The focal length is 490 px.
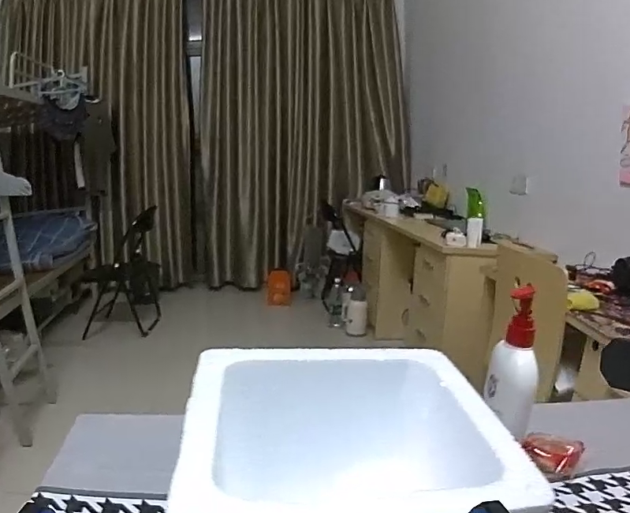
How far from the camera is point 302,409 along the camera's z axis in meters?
0.329

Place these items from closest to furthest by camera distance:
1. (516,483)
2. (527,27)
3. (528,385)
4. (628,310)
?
1. (516,483)
2. (528,385)
3. (628,310)
4. (527,27)

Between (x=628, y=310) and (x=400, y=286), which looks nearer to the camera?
(x=628, y=310)

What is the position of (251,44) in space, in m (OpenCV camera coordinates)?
(-0.457, -1.724, 3.625)

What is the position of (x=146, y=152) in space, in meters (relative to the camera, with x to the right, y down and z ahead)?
(-1.296, -0.865, 3.640)

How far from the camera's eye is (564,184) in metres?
1.949

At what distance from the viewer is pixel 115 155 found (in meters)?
3.604

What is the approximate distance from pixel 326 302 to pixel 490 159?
4.957 ft

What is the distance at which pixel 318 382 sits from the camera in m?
0.328

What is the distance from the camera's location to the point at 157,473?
42.6 centimetres

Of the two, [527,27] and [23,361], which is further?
[527,27]

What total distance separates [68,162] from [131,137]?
54.6cm

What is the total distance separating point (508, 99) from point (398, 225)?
95.0 centimetres

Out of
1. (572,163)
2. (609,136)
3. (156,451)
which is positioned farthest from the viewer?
(572,163)

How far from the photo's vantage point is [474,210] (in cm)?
272.0

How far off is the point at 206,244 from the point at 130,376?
1771 mm

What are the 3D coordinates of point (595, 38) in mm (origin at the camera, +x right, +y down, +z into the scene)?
(1159, -966, 1629)

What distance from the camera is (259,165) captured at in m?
3.805

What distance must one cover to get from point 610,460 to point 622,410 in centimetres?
16.2

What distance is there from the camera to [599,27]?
1590mm

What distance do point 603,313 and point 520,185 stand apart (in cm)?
135.4

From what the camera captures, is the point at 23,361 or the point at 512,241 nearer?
the point at 23,361

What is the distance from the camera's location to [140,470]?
1.402 ft
